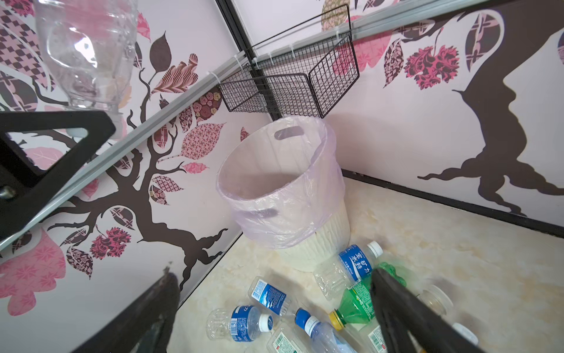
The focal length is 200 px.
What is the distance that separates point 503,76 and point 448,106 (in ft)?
0.275

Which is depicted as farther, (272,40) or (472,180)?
(272,40)

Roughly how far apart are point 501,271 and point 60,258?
942 millimetres

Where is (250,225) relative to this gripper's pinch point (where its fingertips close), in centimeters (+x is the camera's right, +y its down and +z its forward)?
(-4.2, 5.2, 27.6)

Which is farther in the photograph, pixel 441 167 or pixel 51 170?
pixel 441 167

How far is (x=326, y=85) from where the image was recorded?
555 millimetres

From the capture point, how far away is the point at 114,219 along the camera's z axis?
530mm

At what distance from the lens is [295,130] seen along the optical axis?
52.3 centimetres

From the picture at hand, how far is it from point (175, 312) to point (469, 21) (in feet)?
1.633

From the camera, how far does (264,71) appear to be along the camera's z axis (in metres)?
0.676

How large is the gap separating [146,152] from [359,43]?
59.4 cm

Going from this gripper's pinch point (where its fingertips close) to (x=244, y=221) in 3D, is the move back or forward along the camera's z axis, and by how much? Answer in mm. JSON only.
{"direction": "forward", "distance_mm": 281}

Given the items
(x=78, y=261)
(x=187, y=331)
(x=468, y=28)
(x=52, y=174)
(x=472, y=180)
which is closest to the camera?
(x=52, y=174)

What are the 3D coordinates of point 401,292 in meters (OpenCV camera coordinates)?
(0.048, 0.044, 0.075)

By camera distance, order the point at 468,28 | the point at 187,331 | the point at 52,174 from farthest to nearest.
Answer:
the point at 187,331, the point at 468,28, the point at 52,174

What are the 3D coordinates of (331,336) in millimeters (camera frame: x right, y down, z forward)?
(110, 301, 375)

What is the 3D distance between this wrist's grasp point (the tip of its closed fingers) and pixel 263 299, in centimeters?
44.1

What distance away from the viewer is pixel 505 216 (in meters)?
0.426

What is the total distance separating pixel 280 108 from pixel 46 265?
75.5 centimetres

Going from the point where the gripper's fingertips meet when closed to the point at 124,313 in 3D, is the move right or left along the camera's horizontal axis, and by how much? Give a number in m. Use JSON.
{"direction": "left", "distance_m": 0.051}

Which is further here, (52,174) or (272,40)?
(272,40)

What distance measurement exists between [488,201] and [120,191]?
90.3 cm

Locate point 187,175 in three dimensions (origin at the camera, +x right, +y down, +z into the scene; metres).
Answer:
(-0.272, 0.024, 0.627)

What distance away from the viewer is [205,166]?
0.659 m

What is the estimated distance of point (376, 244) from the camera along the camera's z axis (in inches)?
17.61

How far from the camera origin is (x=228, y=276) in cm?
61.8

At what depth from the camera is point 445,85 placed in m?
0.382
